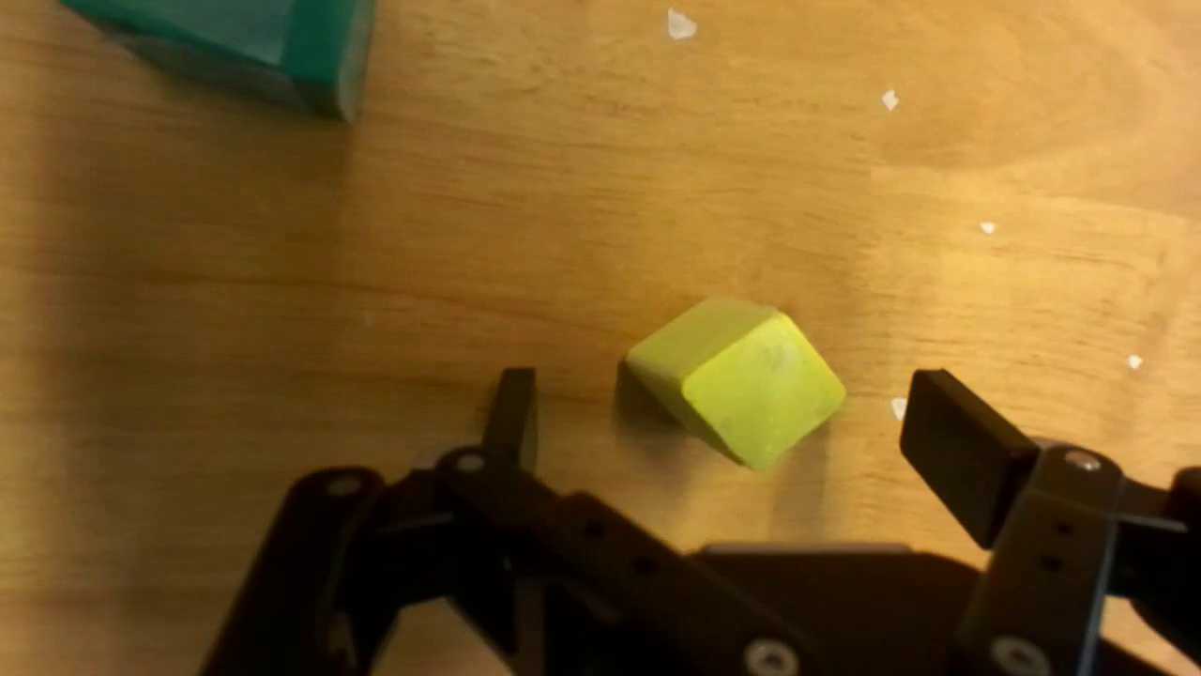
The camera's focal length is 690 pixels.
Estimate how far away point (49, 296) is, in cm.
12.7
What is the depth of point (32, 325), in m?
0.126
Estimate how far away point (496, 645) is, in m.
0.107
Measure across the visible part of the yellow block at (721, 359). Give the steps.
Physical size ≈ 3.9 cm
Opposite edges: (684, 312), (789, 447)
Size in pixels = √((789 − 684)² + (447 − 312)²) = 171 px
